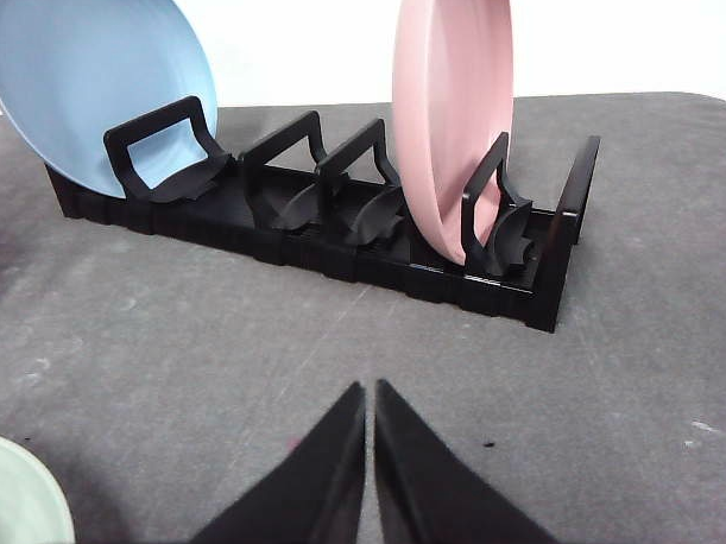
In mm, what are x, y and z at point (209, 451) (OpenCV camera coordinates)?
(-72, 85, 255)

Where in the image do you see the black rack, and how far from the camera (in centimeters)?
(335, 241), 36.3 centimeters

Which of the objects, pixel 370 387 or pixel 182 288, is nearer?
pixel 370 387

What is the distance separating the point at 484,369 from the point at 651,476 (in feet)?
0.30

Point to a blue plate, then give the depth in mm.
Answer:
(90, 76), 435 mm

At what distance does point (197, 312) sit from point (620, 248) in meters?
0.30

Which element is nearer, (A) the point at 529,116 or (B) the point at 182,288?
(B) the point at 182,288

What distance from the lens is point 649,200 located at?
448 millimetres

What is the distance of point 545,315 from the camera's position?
1.027ft

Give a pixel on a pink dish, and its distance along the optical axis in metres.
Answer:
(453, 119), 0.374 metres

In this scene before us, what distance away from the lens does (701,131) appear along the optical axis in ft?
1.88

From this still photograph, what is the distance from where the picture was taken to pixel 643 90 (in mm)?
686

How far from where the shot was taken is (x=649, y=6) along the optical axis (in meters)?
0.63

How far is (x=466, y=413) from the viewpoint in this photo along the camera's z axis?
267 mm

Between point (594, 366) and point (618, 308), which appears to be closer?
point (594, 366)

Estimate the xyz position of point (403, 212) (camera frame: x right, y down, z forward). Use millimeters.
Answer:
(32, -47, 419)

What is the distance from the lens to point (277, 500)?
0.07 meters

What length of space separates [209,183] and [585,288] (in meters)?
0.32

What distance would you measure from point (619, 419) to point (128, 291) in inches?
12.04

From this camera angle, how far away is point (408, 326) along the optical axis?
1.066 feet
